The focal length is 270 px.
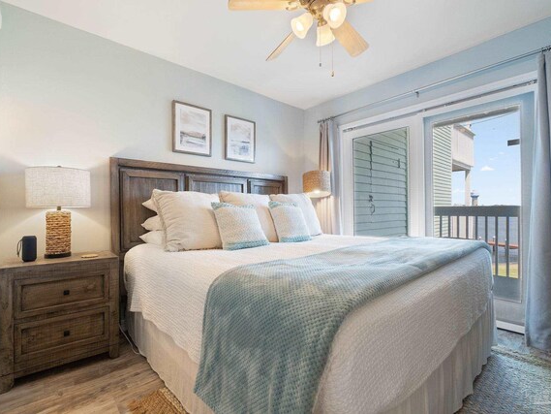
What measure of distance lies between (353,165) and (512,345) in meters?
2.37

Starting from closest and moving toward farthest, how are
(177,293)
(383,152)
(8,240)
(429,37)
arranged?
(177,293) → (8,240) → (429,37) → (383,152)

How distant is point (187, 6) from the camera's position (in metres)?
2.01

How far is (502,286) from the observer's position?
2722mm

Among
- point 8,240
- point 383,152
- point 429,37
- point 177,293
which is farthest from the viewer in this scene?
point 383,152

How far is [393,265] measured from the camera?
1.27 metres

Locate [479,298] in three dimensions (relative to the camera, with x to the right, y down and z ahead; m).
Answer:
(1.15, 0.51, 1.59)

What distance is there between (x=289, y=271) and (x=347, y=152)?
2.94m

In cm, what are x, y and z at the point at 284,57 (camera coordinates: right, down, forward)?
(8, -149, 274)

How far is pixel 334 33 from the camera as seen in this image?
202 centimetres

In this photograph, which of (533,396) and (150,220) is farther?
(150,220)

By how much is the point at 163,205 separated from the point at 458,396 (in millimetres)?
2155

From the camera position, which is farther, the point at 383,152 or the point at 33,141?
the point at 383,152

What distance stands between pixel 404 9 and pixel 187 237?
7.71ft

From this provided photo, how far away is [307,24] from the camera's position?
178cm

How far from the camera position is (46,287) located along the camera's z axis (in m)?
1.66

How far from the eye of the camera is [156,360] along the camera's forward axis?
67.7 inches

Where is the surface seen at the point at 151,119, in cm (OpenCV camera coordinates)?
(-120, -84, 261)

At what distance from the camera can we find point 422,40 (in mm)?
2527

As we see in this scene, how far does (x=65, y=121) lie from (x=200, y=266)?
5.83 feet

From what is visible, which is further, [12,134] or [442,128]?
[442,128]

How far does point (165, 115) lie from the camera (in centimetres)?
271

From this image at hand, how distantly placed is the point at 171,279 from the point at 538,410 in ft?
6.75
